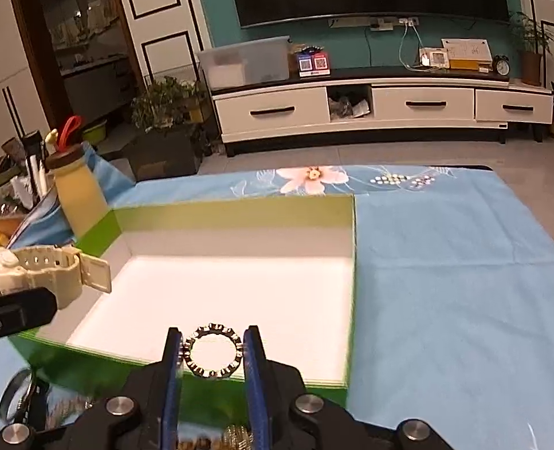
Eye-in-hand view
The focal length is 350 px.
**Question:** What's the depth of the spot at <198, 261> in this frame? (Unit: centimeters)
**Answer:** 38.8 cm or so.

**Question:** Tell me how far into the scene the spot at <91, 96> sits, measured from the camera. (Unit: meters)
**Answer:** Estimated at 2.863 m.

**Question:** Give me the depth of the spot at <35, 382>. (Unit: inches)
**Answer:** That's 8.9 in.

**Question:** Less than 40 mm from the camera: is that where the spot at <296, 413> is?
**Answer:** no

